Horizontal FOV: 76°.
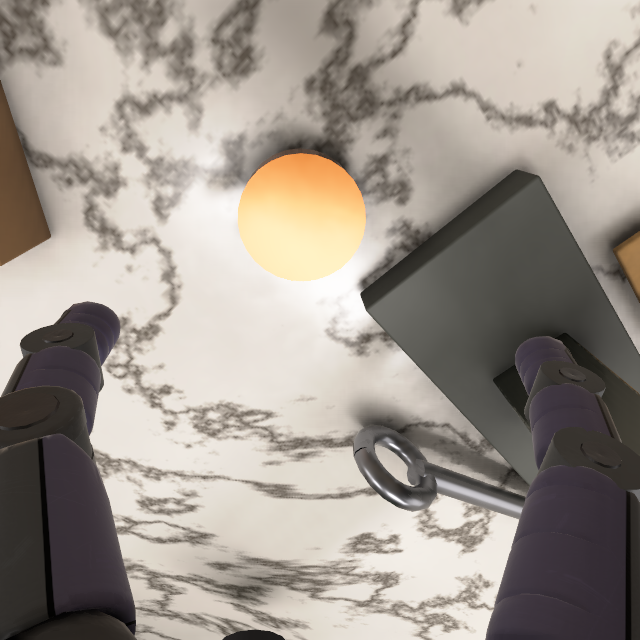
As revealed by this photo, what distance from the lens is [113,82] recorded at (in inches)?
8.12

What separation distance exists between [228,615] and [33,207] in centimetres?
45.2

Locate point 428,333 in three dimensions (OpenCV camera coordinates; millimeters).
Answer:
(70, 9, 260)

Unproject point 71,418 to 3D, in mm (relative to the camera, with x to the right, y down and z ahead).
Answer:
(-49, 20, 80)

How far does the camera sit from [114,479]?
0.338 meters

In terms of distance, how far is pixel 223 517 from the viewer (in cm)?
37.0

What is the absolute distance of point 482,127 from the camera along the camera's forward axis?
22.8 cm

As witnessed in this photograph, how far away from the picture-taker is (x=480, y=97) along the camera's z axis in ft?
0.724

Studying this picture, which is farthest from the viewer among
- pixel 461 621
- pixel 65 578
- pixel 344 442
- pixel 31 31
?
pixel 461 621

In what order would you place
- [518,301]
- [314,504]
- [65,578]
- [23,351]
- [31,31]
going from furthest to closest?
[314,504], [518,301], [31,31], [23,351], [65,578]

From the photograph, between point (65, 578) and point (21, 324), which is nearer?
point (65, 578)

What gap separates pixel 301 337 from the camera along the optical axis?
28.5cm

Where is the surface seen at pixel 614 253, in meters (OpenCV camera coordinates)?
(0.187, -0.042, 0.258)

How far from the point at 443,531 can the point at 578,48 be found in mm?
400

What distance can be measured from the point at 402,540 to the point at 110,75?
44.0 cm

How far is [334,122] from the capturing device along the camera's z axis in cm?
22.2

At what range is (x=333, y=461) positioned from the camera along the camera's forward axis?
34.5cm

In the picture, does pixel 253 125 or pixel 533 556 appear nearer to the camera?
pixel 533 556

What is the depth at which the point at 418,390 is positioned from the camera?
0.315 meters

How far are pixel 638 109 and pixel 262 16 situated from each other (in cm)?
21.3

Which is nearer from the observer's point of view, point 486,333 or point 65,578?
point 65,578

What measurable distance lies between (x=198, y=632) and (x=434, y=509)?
31.2 cm
